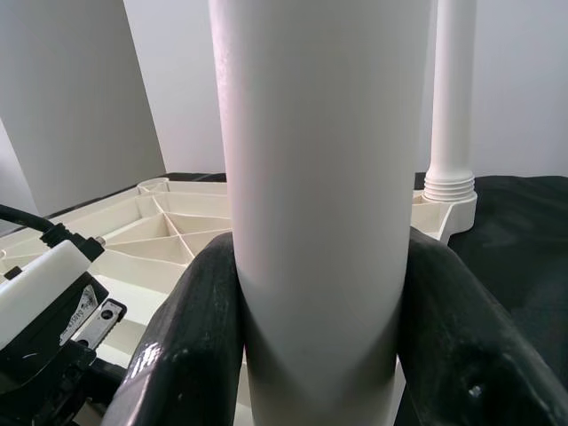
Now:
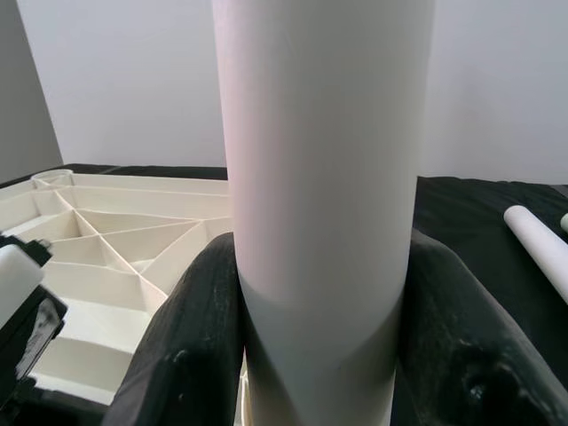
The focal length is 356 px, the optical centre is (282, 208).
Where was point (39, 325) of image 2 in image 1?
[82, 305]
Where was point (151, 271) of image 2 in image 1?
hidden
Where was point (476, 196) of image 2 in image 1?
out of view
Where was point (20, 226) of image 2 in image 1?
[124, 227]
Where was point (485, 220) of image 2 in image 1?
out of view
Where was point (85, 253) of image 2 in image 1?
[168, 251]
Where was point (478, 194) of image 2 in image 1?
out of view
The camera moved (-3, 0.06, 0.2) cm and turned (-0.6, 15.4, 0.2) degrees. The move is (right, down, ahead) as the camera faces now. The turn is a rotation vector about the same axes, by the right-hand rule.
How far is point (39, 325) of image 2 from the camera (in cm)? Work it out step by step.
Same point in image 1: (82, 305)
Lens distortion: small
Corrected for the turn = (82, 305) rotated by (0.6, -15.4, -0.2) degrees = (-69, 323)
Shift in x = -69 - 39 = -108 px
Pixels from centre = -69 - 282 = -351 px
Depth = (focal length × move right - pixels from centre × move ahead) / shift = (356 × (-3) - (-351) × 0.2) / (-108) = (-1068 - (-70.2)) / (-108) = -997.8 / (-108) = 9.2 cm
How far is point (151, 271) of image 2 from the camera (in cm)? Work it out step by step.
Same point in image 1: hidden, so can't triangulate
Estimated depth ≈ 26.2 cm
